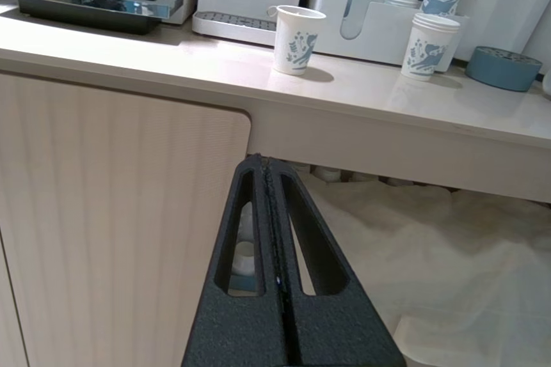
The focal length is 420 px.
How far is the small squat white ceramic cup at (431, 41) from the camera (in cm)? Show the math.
Real span ~ 10.5 cm
Edge pixels: (423, 80), (438, 16)
Apparent span = sqrt((438 - 423)**2 + (80 - 16)**2) = 66 px
Distance = focal length * real span / apparent span = 420 * 10.5 / 66 = 66.8 cm
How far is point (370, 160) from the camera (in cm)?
62.7
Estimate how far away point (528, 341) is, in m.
0.88
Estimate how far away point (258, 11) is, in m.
0.81
